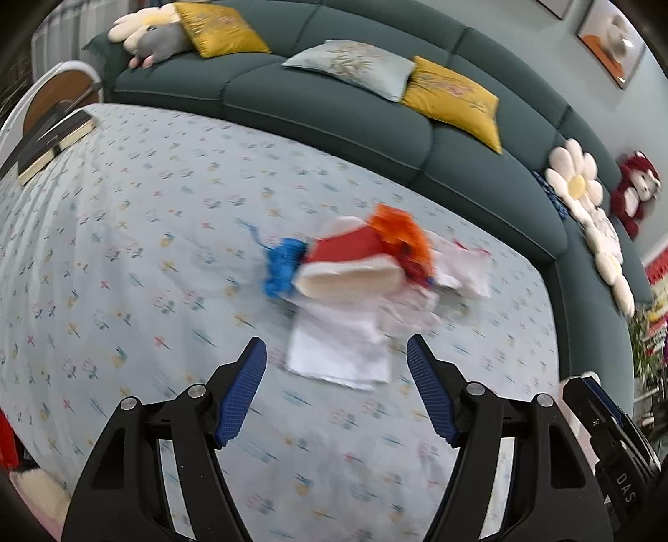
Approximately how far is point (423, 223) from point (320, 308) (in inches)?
8.83

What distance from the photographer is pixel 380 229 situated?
0.682 ft

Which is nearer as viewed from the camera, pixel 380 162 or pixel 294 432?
pixel 294 432

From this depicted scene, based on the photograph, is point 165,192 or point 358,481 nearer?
point 358,481

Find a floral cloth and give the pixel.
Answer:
(125, 259)

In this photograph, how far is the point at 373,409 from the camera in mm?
208

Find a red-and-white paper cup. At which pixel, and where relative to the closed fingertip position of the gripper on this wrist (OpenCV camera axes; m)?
(349,267), offset (0.011, -0.038, 0.075)

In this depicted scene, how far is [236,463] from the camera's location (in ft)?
0.50

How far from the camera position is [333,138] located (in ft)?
2.24

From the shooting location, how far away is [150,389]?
0.16 meters

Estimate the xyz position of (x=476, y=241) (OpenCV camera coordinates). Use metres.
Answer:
(0.235, -0.050, 0.381)

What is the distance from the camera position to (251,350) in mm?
101

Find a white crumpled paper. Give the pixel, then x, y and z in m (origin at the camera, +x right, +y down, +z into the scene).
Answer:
(464, 267), at (0.155, -0.004, 0.283)

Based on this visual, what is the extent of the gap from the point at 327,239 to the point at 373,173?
0.636ft

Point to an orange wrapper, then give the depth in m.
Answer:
(403, 232), 0.196 m

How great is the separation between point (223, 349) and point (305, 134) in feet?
2.24

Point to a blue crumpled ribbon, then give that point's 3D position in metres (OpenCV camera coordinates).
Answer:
(282, 265), at (-0.043, -0.005, 0.209)

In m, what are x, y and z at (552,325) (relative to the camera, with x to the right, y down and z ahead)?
(0.403, 0.101, 0.341)

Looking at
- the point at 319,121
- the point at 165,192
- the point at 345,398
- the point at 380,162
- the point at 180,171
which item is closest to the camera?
the point at 345,398

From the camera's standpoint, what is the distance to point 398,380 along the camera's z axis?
0.23 m

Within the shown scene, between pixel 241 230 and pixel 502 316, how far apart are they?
364 mm

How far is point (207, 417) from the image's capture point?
2.49 inches

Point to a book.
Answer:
[50, 142]
